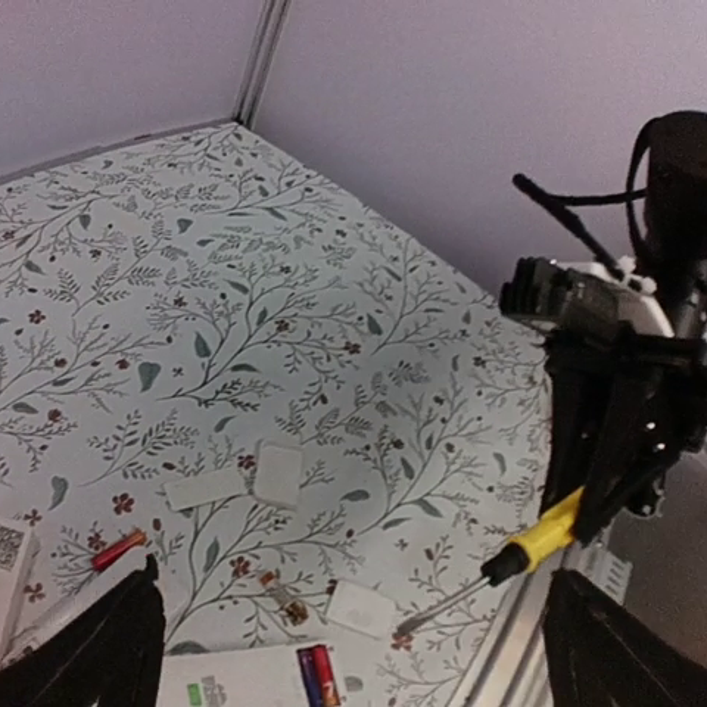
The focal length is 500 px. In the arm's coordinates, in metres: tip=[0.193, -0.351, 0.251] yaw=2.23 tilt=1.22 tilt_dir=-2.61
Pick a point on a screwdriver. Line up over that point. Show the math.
Screwdriver: at (548, 536)
Spot straight below the gripper: (228, 679)
Error right in the picture ≈ 0.117 m
Error up in the picture ≈ 0.052 m
Picture right, in the arm's axes = (cos(yaw), sin(yaw)) = (cos(2.23), sin(2.23)) = (-0.612, 0.790)
Picture up, in the arm's axes = (-sin(yaw), cos(yaw)) = (-0.790, -0.612)
Move = error right × picture right + error up × picture up = 0.117 × (-0.612, 0.790) + 0.052 × (-0.790, -0.612) = (-0.113, 0.061) m
New position = tip + move = (0.193, -0.351) + (-0.113, 0.061) = (0.080, -0.290) m
Distance to move = √((-0.113)² + 0.061²) = 0.128 m
Lined up already (within 0.02 m)? 0.128 ≥ 0.02, so no
